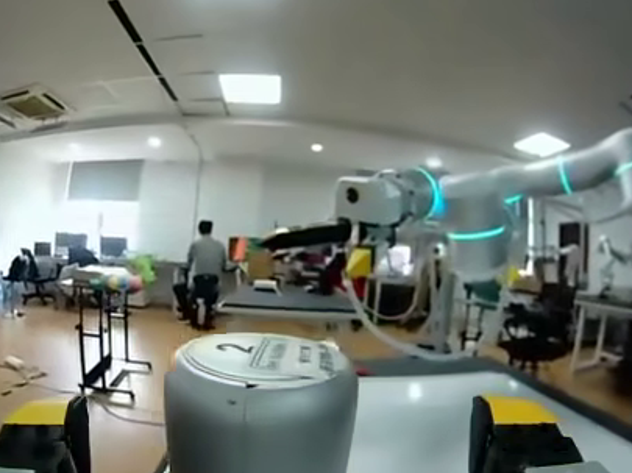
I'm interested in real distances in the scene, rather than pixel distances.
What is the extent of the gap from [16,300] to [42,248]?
1.010 meters

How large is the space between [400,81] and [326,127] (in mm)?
1248

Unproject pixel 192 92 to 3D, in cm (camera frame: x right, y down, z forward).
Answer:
(-126.4, -154.7, 309.3)

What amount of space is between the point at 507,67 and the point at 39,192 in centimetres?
643.6

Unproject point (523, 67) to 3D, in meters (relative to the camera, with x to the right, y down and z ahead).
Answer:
(1.806, -1.459, 2.150)

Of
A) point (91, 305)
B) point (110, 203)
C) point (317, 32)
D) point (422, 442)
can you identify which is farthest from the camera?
point (110, 203)

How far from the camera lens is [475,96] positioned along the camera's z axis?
283.3cm

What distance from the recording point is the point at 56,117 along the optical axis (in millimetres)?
3094

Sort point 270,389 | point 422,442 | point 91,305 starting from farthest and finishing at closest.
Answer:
point 91,305, point 422,442, point 270,389

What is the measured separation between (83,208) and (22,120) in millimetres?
1759

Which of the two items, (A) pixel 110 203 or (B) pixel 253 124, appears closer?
(B) pixel 253 124

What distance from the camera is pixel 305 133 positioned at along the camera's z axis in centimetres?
409.4

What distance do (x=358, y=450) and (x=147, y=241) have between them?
4764 mm

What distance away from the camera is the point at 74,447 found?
5.7cm

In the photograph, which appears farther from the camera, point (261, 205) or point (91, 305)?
point (261, 205)

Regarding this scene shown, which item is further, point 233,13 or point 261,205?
point 261,205

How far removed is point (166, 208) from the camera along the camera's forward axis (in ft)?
14.627

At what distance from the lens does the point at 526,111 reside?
113.93 inches

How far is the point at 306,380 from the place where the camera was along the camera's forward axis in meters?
0.064

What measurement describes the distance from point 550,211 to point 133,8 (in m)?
5.649

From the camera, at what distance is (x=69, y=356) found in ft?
6.940

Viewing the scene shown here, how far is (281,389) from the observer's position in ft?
0.195

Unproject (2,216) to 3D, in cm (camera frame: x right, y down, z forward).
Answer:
(-457.2, -41.1, 321.2)
